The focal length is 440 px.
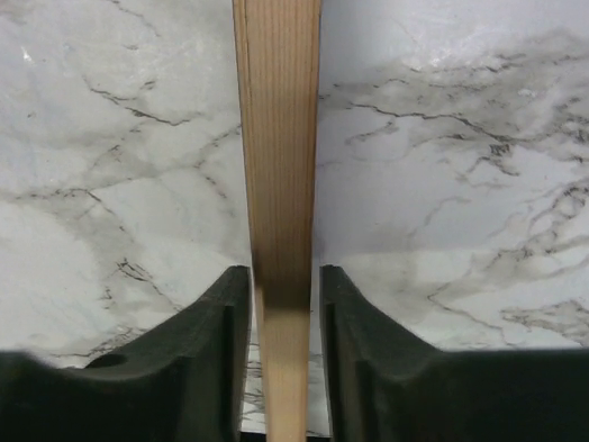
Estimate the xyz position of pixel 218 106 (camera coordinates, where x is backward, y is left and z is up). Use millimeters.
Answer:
(-128, 22, 33)

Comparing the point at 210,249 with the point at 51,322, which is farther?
the point at 51,322

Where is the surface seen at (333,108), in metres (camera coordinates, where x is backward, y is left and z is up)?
(-0.126, -0.011, 0.032)

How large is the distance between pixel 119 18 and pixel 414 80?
80mm

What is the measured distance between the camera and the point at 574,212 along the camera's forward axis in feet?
0.47

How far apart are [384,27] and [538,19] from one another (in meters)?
0.04

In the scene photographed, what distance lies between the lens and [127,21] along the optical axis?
11.5cm

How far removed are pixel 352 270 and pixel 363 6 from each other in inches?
3.61

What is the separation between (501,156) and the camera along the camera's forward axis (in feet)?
0.43

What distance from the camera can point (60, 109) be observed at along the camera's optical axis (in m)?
0.13

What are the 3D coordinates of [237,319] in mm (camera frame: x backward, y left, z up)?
(-109, 14, -24)

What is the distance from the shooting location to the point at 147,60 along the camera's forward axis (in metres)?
0.12

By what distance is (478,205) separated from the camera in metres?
0.14

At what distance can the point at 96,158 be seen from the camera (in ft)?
0.46

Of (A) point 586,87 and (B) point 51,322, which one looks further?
(B) point 51,322

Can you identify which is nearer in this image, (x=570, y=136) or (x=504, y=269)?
(x=570, y=136)

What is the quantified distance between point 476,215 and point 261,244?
0.07 metres

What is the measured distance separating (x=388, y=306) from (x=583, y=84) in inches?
4.01

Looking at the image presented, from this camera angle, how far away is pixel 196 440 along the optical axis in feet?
0.23

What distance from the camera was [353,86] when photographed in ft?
0.40

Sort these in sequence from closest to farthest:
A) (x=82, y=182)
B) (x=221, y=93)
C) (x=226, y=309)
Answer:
(x=226, y=309), (x=221, y=93), (x=82, y=182)

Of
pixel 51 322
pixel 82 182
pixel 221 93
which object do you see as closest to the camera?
pixel 221 93

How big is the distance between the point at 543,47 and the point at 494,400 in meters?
0.11
